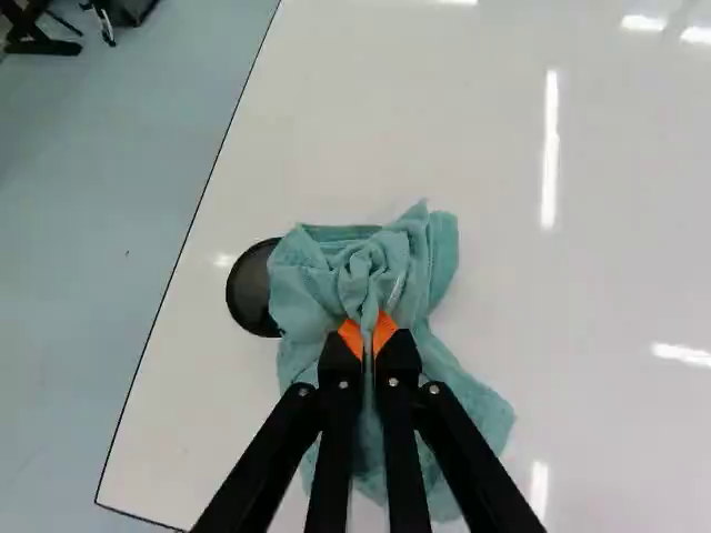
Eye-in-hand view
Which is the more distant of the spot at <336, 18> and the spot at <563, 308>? Seen from the camera, of the spot at <336, 18> and the spot at <563, 308> the further one is the spot at <336, 18>.
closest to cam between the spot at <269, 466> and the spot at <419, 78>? Looking at the spot at <269, 466> and the spot at <419, 78>, the camera sits closer to the spot at <269, 466>.
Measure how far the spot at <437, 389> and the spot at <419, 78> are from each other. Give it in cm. The vector from the spot at <437, 389> to the spot at <419, 78> has a length of 31.5 centimetres.
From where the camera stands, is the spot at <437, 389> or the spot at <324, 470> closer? Comparing the spot at <437, 389> and the spot at <324, 470>, the smaller distance from the camera belongs to the spot at <324, 470>.
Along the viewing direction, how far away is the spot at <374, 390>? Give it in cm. From the lens, the spot at <374, 390> is about 13.3 centimetres away.
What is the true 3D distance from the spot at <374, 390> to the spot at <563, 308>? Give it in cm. From the spot at <374, 390> to the spot at <563, 308> it is 18.1 centimetres.
